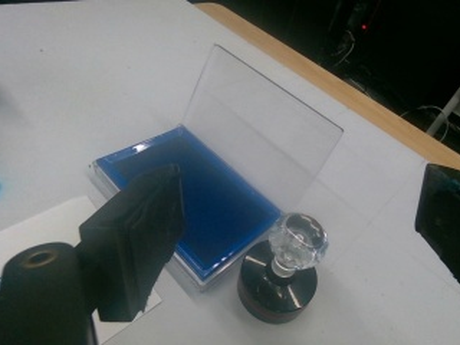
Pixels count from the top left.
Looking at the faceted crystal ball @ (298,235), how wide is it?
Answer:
around 0.032 m
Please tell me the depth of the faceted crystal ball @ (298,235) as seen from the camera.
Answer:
around 0.173 m
